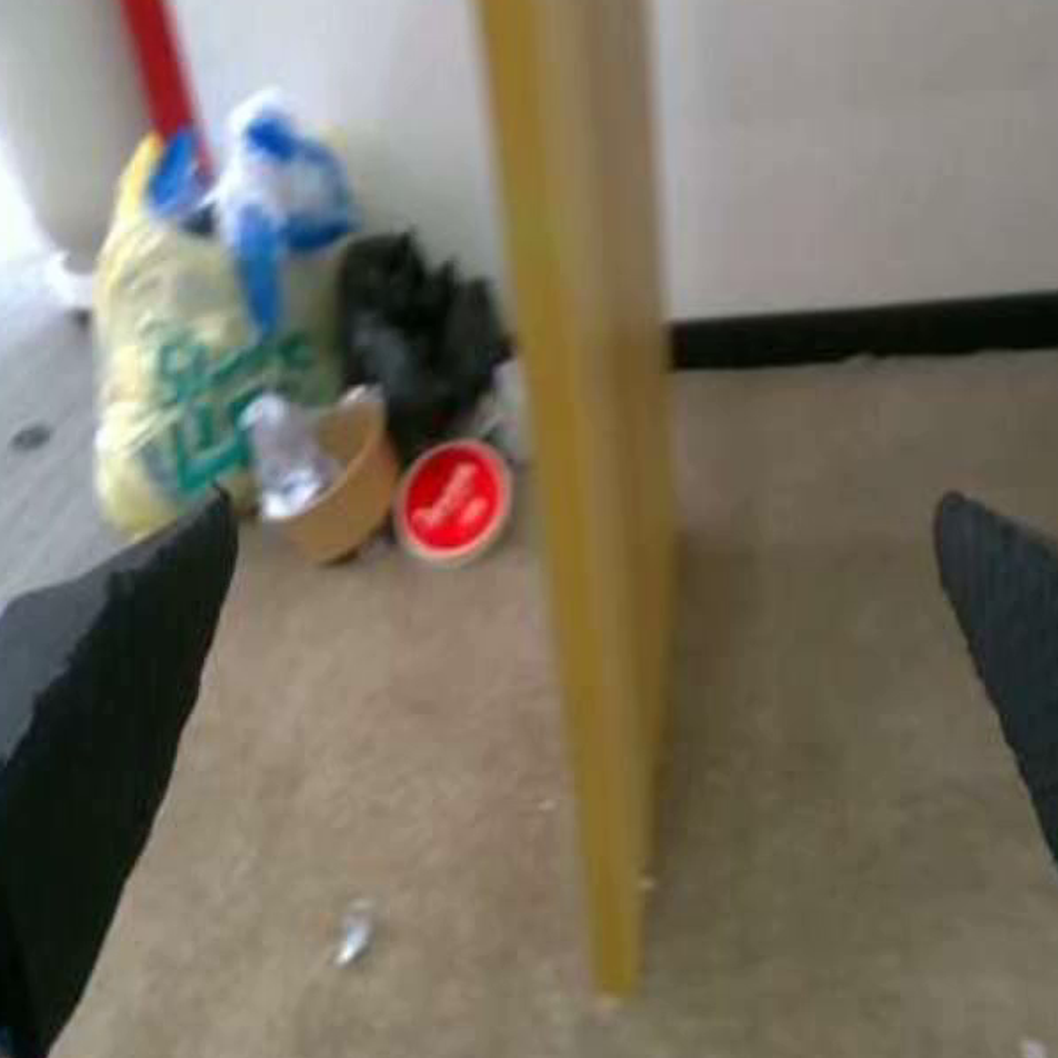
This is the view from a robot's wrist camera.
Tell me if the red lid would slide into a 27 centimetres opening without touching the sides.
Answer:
yes
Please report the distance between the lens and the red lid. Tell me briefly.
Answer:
Roughly 89.3 centimetres.
